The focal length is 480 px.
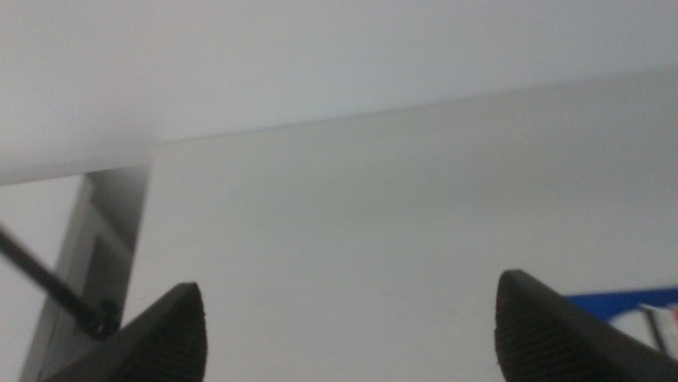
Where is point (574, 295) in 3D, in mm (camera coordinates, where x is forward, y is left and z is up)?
(445, -213, -94)

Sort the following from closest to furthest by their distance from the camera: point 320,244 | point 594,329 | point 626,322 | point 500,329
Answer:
point 594,329, point 500,329, point 626,322, point 320,244

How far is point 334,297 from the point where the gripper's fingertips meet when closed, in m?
0.366

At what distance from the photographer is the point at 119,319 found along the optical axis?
22.71 inches

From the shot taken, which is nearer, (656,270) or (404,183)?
(656,270)

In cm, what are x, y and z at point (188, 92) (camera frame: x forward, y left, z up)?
(61.3, 19.9, 12.8)

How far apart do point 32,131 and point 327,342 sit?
502 mm

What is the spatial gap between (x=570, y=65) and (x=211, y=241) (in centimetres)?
49.0

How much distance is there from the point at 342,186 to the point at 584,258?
268 millimetres

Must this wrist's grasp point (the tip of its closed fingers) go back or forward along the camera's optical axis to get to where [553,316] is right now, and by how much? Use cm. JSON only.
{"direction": "back", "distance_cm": 2.7}

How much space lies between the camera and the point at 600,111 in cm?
59.0

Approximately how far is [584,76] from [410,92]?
22.4 cm

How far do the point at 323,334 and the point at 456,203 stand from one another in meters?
0.207

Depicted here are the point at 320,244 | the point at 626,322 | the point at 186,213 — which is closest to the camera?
the point at 626,322

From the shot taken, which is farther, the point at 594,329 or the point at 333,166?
the point at 333,166

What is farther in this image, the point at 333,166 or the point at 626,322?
the point at 333,166

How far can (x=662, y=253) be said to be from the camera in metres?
0.457

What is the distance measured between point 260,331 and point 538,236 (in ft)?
0.968

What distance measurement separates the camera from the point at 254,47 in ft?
1.868

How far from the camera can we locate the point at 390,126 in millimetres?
633

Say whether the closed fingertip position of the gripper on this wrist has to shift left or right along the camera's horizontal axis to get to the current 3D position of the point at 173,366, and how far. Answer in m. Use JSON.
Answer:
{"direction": "left", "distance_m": 0.038}

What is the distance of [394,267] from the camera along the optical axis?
49.1 centimetres

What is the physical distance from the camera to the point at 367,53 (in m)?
0.583

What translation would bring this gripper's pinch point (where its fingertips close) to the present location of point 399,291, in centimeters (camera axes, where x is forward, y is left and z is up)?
(35.4, -5.1, -6.8)

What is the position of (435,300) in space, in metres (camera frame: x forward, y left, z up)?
(0.461, -0.088, -0.103)

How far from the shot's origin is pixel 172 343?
0.097 m

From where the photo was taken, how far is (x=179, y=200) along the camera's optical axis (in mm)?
597
